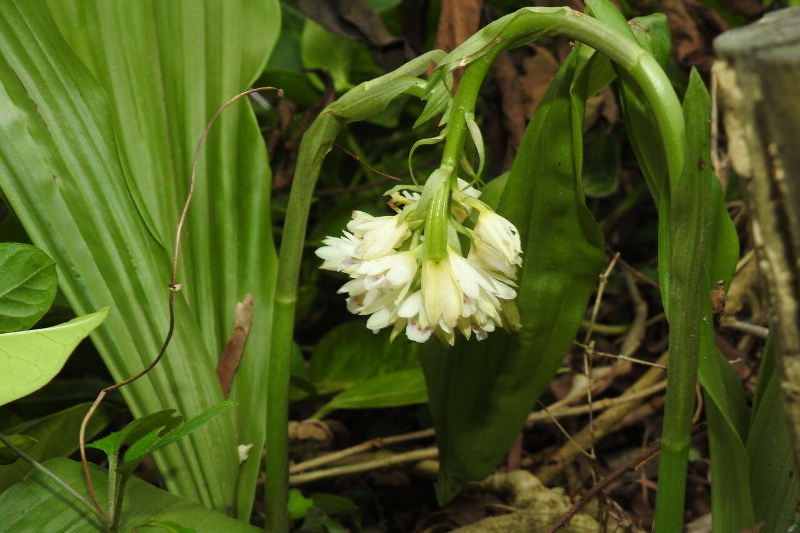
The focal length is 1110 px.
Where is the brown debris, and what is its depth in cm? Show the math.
Pixel: (235, 344)
Edge pixels: (222, 393), (250, 293)
Apparent size = sqrt((250 - 222)^2 + (393 - 293)^2) = 104 px
True size ≈ 3.1 cm
Distance = focal length * true size / apparent size = 1110 * 3.1 / 104 = 33.1 cm
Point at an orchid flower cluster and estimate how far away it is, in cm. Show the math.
Pixel: (430, 264)
Edge pixels: (316, 252), (516, 273)
Apparent size = sqrt((516 - 316)^2 + (273 - 252)^2) = 201 px
True size ≈ 4.7 cm
Distance = focal length * true size / apparent size = 1110 * 4.7 / 201 = 26.0 cm
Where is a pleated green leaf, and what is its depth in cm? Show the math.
Pixel: (545, 294)
Edge pixels: (446, 499), (590, 51)
Apparent size = sqrt((590 - 446)^2 + (499 - 51)^2) = 471 px
True size ≈ 12.7 cm
Distance = focal length * true size / apparent size = 1110 * 12.7 / 471 = 29.9 cm
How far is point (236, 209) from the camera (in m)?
0.336
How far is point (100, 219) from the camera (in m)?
0.310
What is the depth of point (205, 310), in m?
0.331
